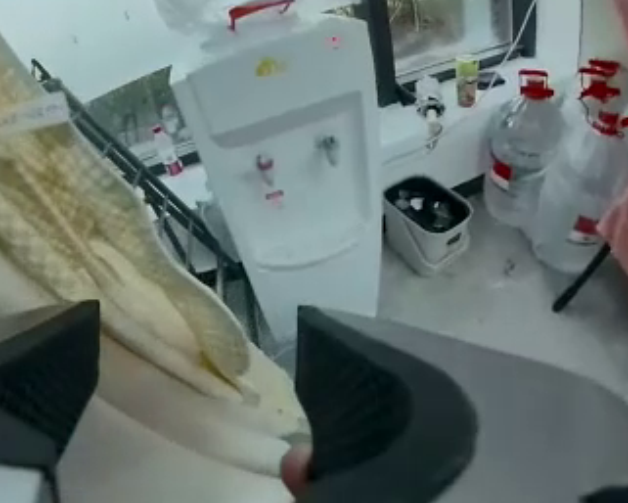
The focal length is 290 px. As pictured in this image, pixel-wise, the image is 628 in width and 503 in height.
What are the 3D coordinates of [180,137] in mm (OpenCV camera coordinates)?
(-520, -449, 1052)

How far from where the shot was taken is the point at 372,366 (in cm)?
7.2

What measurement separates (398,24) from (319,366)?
135.7cm

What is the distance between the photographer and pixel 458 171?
1.17 metres

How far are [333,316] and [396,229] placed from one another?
1.01 m

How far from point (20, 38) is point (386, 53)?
138.8cm

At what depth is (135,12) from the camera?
63.9 centimetres

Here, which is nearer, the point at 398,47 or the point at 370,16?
the point at 370,16

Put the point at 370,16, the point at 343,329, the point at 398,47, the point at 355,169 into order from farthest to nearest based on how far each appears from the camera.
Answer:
the point at 398,47 > the point at 370,16 > the point at 355,169 > the point at 343,329

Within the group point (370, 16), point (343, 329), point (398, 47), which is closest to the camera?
point (343, 329)

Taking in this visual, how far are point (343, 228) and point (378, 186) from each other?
0.11 meters

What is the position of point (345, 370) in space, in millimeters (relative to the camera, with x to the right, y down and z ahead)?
(9, 31, 83)

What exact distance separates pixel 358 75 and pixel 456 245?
74.3cm

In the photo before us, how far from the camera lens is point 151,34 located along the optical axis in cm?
71.2

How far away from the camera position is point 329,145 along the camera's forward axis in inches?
18.11

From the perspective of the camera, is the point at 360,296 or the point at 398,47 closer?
the point at 360,296

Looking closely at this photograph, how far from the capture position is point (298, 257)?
1.987ft

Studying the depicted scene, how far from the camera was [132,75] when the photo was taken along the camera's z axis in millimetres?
779

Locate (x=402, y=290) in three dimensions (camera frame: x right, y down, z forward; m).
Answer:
(0.292, 0.133, 1.069)

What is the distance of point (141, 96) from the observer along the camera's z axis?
2.857ft

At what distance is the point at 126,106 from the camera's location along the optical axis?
34.25 inches

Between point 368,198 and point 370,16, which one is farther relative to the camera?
point 370,16

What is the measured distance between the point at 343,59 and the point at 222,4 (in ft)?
0.64
